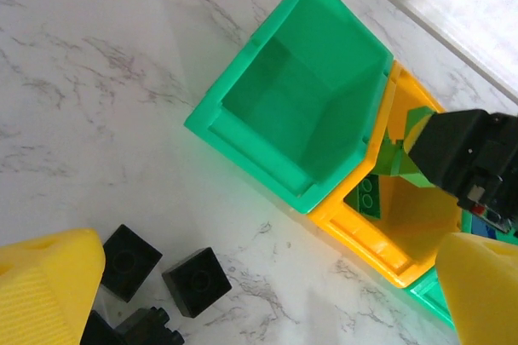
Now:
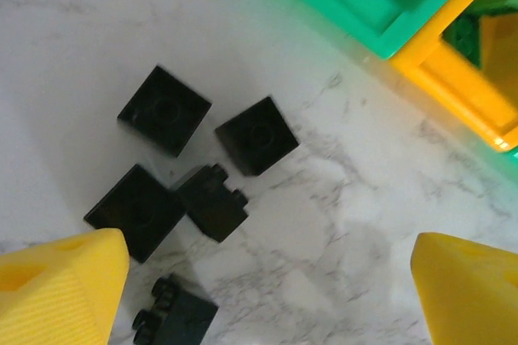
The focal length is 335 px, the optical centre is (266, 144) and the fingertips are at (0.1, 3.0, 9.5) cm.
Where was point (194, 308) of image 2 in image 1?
out of view
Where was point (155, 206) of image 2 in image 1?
out of view
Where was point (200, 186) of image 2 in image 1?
[144, 328]
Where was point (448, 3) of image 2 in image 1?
[344, 181]
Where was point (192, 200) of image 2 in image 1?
[134, 342]
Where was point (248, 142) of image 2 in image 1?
[189, 286]
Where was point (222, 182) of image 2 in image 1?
[164, 324]
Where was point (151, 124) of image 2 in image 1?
[109, 273]
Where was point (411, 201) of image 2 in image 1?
[329, 333]
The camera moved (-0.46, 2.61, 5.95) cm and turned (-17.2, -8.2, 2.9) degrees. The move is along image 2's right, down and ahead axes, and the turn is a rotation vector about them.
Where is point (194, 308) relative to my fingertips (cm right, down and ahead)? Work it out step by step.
Same point in image 1: out of view, so can't triangulate
Depth by eye ≈ 14.3 cm
Right of the camera = (x - centre x) × depth / focal length = (194 - 266) × 14.3 / 335 = -3.1 cm
Down from the camera = (y - centre y) × depth / focal length = (308 - 144) × 14.3 / 335 = 7.0 cm
Offset = (right, down, depth) - fingertips = (-3.1, 7.0, 14.3) - (0.1, 3.0, 9.5) = (-3.2, 4.0, 4.8) cm
If I closed now, would that point be between the fingertips? no
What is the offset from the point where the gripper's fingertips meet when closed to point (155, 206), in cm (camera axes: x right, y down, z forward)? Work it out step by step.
Same point in image 1: out of view, so can't triangulate
Depth by eye ≈ 14.9 cm
Right of the camera = (x - centre x) × depth / focal length = (155 - 266) × 14.9 / 335 = -4.9 cm
Down from the camera = (y - centre y) × depth / focal length = (206 - 144) × 14.9 / 335 = 2.8 cm
Offset = (right, down, depth) - fingertips = (-4.9, 2.8, 14.9) - (0.1, 3.0, 9.5) = (-5.0, -0.2, 5.4) cm
If I closed now, would that point be between the fingertips? no
